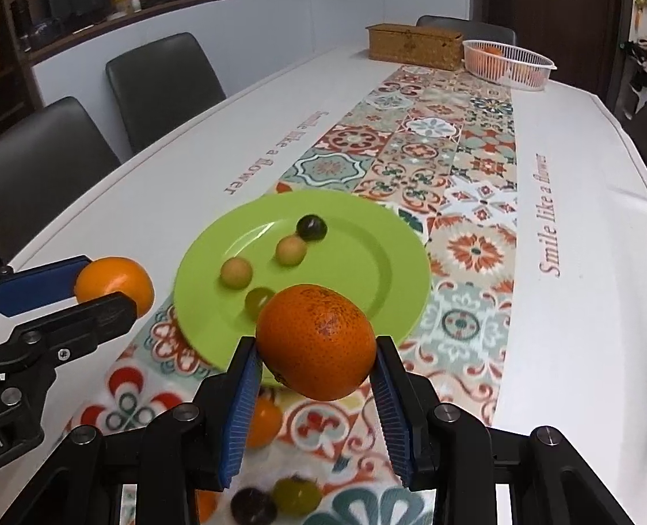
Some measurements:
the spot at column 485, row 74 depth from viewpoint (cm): 74.7
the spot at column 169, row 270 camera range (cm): 33.6
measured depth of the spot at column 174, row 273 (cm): 33.3
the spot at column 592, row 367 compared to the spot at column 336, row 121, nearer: spot at column 592, row 367
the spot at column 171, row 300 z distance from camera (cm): 30.8
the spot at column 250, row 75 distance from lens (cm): 138.4
